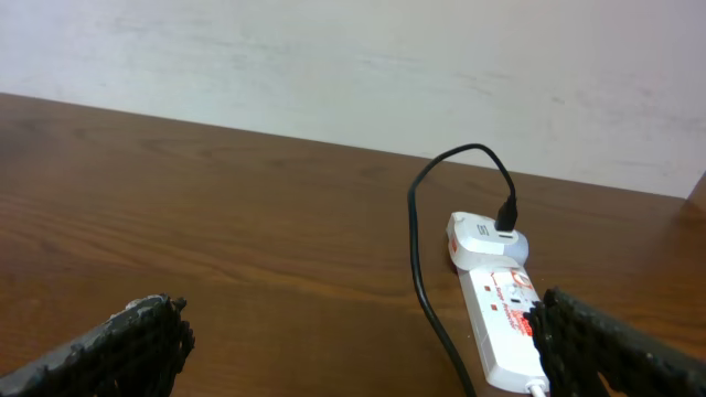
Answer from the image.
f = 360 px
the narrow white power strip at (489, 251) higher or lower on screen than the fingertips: higher
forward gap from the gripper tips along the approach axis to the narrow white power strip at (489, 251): 0.218 m
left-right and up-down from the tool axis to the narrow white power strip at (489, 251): 0.132 m right / 0.118 m down
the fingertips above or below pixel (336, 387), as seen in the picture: above
